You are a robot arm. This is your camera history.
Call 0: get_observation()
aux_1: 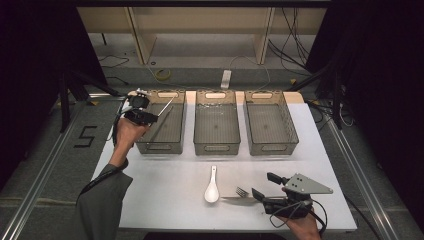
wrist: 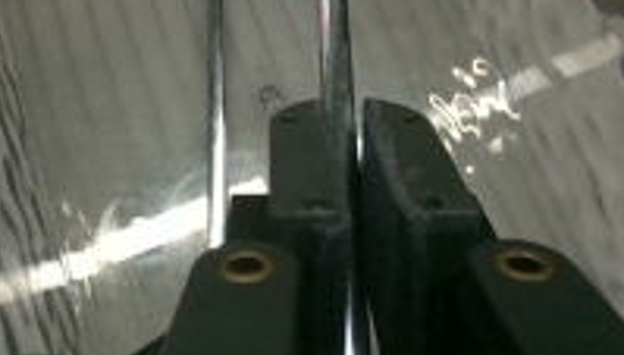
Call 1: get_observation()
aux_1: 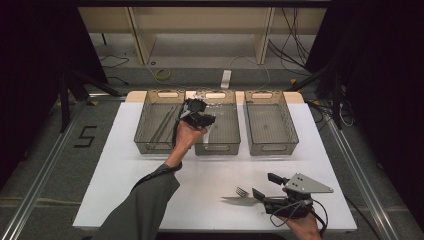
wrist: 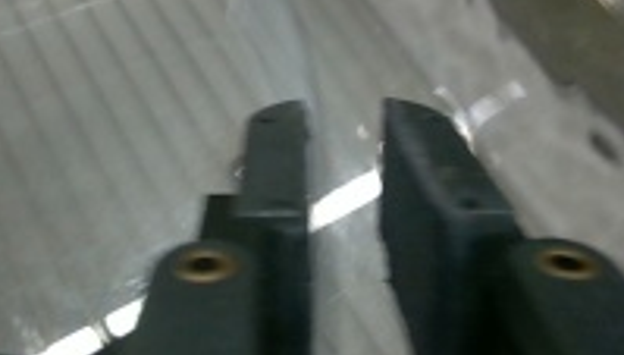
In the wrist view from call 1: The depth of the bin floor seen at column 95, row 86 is 20.6 cm.
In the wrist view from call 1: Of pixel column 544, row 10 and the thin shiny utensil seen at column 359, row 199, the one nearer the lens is pixel column 544, row 10.
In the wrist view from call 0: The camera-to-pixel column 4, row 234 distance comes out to 15.1 cm.
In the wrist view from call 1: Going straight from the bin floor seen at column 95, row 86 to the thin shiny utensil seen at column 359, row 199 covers 8.8 cm.
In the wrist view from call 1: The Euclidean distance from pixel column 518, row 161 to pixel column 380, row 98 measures 4.7 cm.
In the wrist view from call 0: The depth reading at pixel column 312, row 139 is 9.2 cm.
